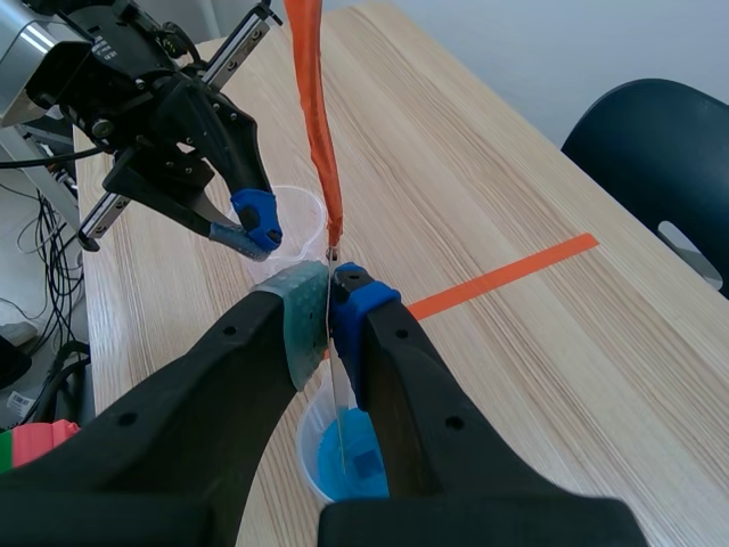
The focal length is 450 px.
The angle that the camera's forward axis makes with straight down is 36°.
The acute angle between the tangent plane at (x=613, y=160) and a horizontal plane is 65°.
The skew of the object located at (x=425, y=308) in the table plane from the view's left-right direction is 23°.
